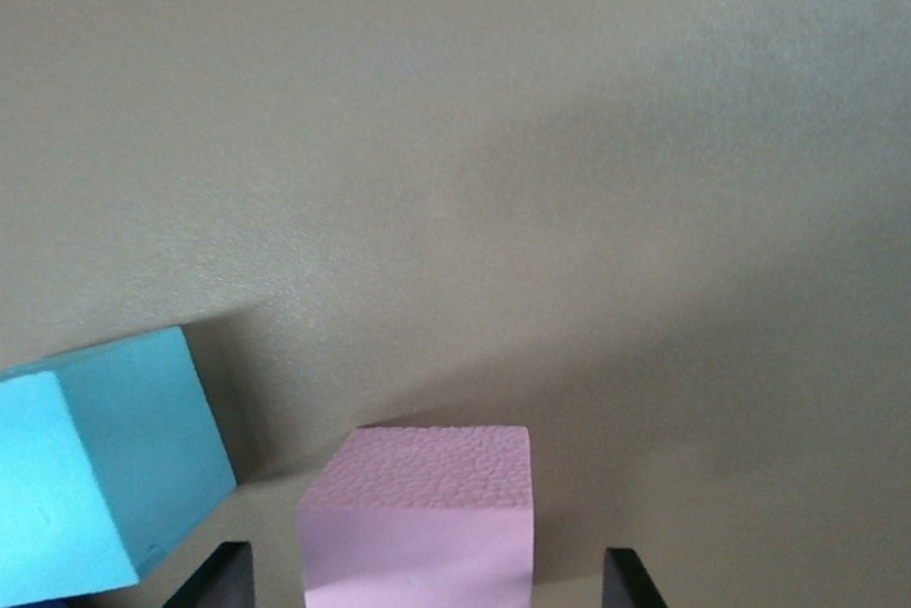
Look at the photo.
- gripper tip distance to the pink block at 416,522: 2.7 cm
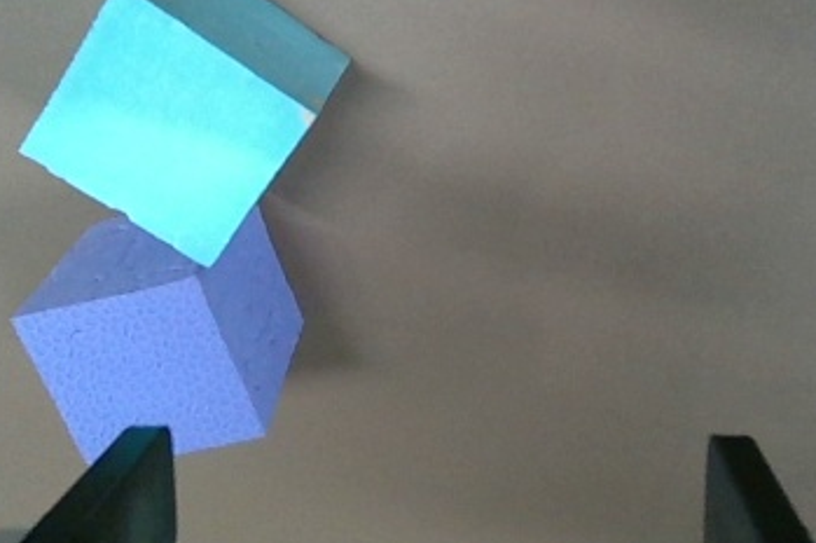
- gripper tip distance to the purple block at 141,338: 14.0 cm
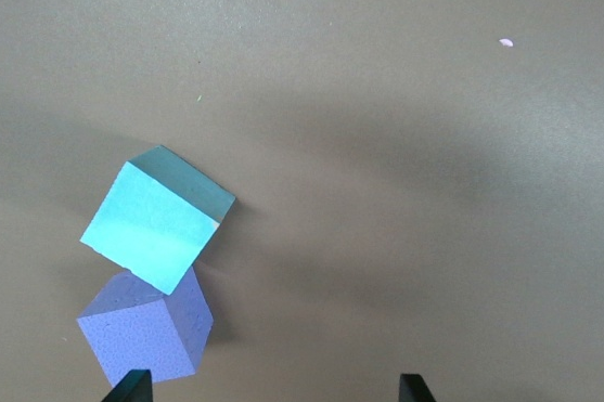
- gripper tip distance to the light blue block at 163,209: 12.8 cm
